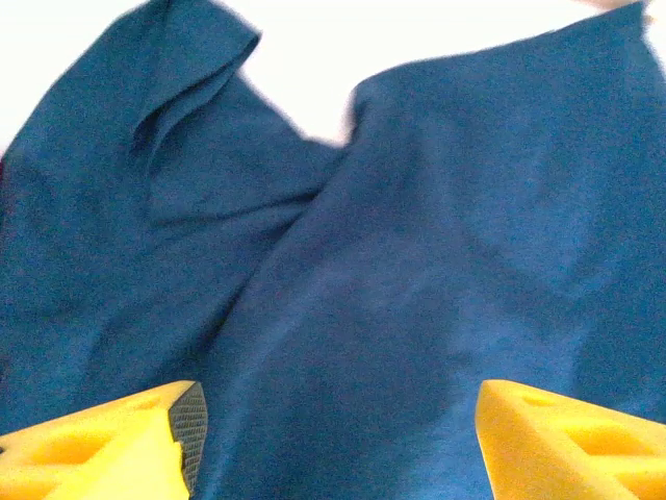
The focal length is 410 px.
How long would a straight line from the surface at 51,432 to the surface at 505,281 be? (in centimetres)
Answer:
It's about 27.0 cm.
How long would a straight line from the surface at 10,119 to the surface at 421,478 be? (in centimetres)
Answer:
It's about 29.9 cm.
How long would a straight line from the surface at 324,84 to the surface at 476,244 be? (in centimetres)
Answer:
It's about 15.3 cm.
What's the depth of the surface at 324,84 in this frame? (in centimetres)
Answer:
Its depth is about 28.5 cm.
